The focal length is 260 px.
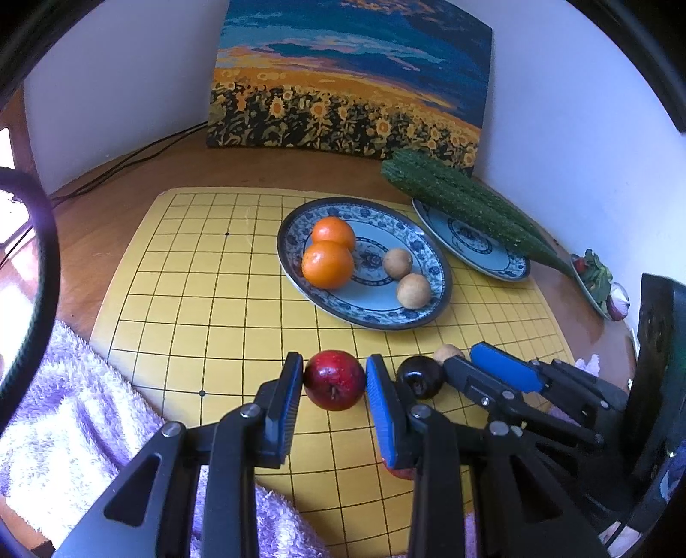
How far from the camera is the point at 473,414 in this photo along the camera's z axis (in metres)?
0.151

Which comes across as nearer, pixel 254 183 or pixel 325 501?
pixel 325 501

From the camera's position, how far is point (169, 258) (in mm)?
179

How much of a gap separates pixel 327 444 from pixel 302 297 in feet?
0.326

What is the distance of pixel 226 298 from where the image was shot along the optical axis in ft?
0.556

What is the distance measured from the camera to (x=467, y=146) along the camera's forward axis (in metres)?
0.407

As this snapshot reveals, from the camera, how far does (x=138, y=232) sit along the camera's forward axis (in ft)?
0.618

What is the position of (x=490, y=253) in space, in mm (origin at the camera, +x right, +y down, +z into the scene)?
(192, -48, 276)

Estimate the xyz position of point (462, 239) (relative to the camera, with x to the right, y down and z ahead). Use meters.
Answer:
(0.153, -0.062, 0.276)

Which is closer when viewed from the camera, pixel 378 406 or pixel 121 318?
pixel 378 406

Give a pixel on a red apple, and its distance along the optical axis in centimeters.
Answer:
(335,380), 11.2 centimeters

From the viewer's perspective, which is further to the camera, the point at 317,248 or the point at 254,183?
the point at 254,183

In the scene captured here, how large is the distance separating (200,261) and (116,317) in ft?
0.259

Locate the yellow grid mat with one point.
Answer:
[206,301]

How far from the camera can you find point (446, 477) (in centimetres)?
4.9

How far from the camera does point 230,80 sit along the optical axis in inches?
10.50

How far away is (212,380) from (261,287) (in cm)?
7.4

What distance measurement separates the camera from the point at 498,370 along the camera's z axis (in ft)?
0.480

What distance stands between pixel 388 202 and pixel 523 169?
401mm
